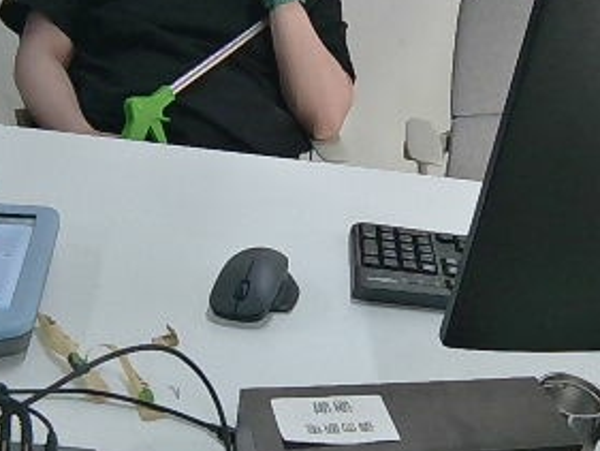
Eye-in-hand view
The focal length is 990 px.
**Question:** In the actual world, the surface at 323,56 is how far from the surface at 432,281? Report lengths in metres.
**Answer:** 0.709 m

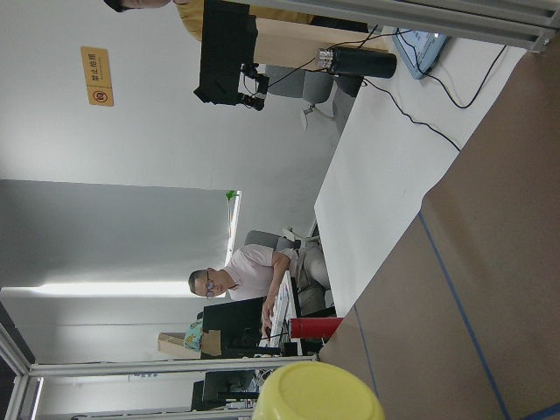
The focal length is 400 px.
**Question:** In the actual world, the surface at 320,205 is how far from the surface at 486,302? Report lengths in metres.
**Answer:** 1.146 m

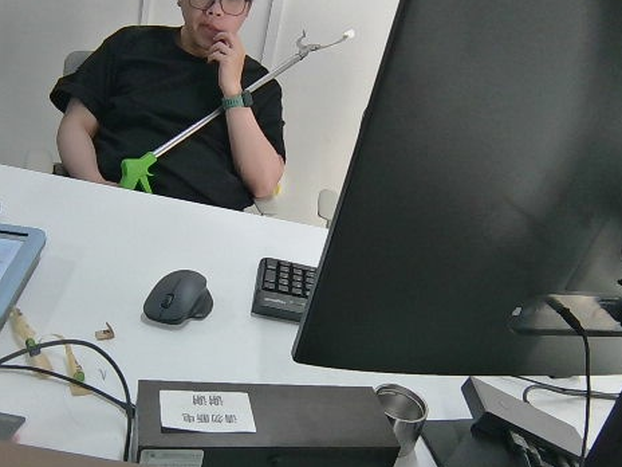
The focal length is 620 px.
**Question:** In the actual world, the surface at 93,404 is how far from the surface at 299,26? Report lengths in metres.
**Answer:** 1.769 m

